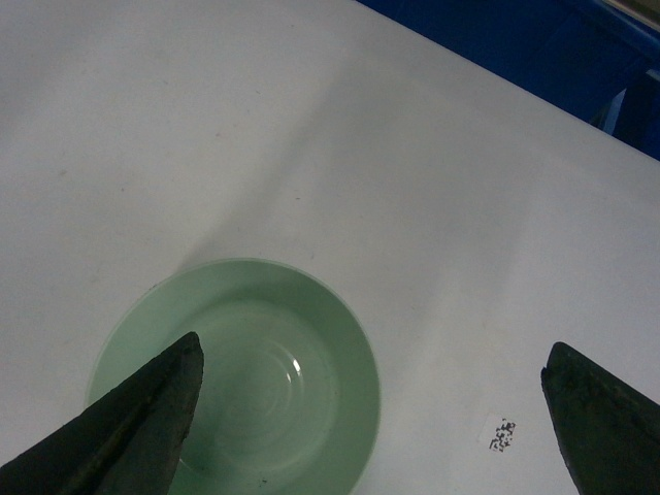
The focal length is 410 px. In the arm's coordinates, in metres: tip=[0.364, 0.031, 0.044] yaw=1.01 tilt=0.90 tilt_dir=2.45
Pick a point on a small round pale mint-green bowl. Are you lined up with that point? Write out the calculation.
Small round pale mint-green bowl: pixel (242, 376)
Where the gripper would land if it went straight down: (319, 381)
Offset right in the image ≈ -0.039 m
Offset up in the image ≈ 0.002 m
Image right, in the arm's axes = (cos(yaw), sin(yaw)) = (cos(1.01), sin(1.01)) = (0.532, 0.847)
Image up, in the arm's axes = (-sin(yaw), cos(yaw)) = (-0.847, 0.532)
Move = offset right × image right + offset up × image up = -0.039 × (0.532, 0.847) + 0.002 × (-0.847, 0.532) = (-0.022, -0.032) m
Goal = tip + move = (0.364, 0.031) + (-0.022, -0.032) = (0.342, -0.001) m
Length of the move = √((-0.022)² + (-0.032)²) = 0.039 m
Lined up (within 0.02 m)? 0.039 ≥ 0.02, so no
